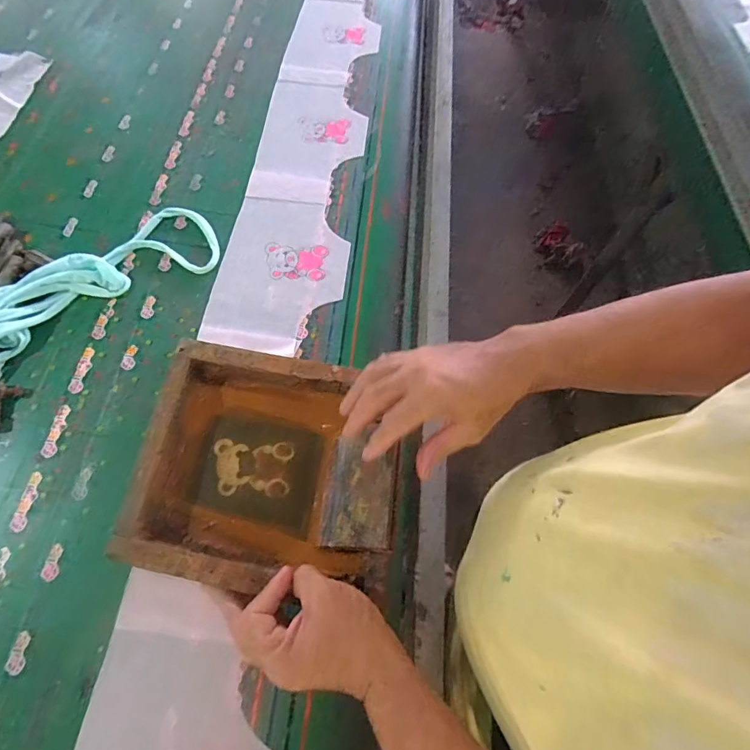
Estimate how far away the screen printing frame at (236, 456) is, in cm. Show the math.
Edges: (114, 529), (393, 529)
Actual size ≈ 29.4 cm
Size in pixels = 393 − 114 = 279 px
Focal length ≈ 470 px
Depth = focal length × actual size ÷ size in pixels = 470 × 29.4 ÷ 279 = 49.5 cm
